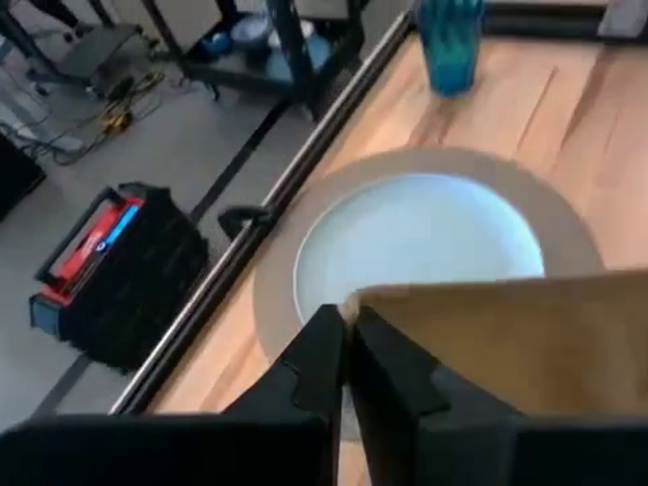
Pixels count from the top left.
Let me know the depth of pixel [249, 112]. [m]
2.090 m
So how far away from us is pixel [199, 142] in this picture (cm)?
205.3 cm
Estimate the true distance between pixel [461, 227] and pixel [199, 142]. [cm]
176.1 cm
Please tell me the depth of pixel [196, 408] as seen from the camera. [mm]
476 mm
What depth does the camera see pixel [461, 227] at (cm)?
53.0 cm
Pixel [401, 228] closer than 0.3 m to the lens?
No
